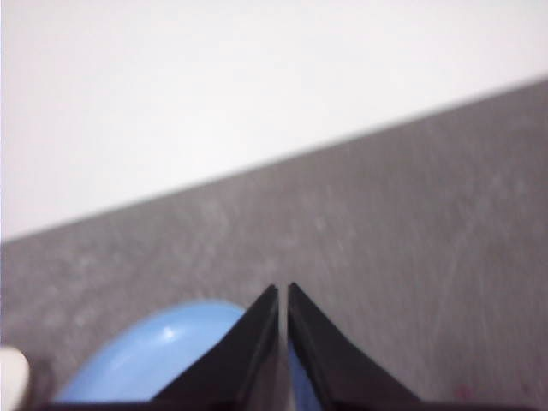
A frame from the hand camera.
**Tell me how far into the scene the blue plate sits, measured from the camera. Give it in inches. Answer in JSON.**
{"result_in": 15.0}

